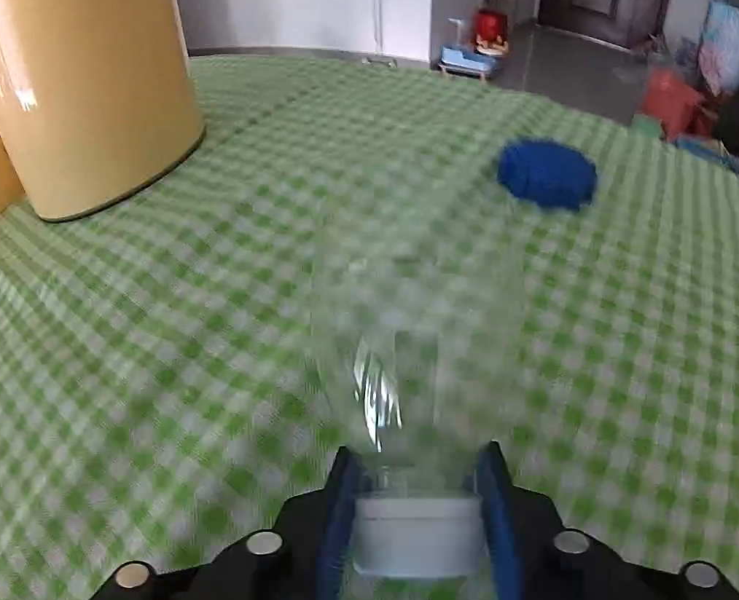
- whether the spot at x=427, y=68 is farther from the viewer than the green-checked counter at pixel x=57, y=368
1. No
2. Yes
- 2
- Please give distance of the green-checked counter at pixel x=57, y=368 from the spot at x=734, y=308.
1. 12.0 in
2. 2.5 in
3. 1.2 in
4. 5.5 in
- 1
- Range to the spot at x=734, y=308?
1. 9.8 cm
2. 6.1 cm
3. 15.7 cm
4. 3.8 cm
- 3
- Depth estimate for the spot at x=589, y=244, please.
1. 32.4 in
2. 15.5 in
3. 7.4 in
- 3
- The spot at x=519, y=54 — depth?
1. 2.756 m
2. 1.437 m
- 1
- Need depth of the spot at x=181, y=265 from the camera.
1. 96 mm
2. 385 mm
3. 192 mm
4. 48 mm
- 3
